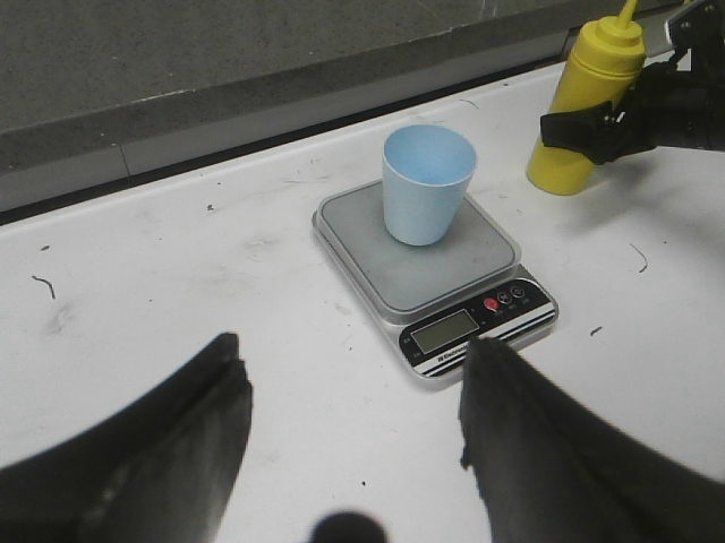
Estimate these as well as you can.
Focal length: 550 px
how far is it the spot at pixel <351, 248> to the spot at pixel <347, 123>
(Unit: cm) 23.4 centimetres
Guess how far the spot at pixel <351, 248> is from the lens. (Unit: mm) 473 millimetres
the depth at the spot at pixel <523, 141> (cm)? 65.2 centimetres
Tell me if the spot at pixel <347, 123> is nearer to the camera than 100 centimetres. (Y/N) Y
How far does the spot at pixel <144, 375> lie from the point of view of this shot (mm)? 425 millimetres
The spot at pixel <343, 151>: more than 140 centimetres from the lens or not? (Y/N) N
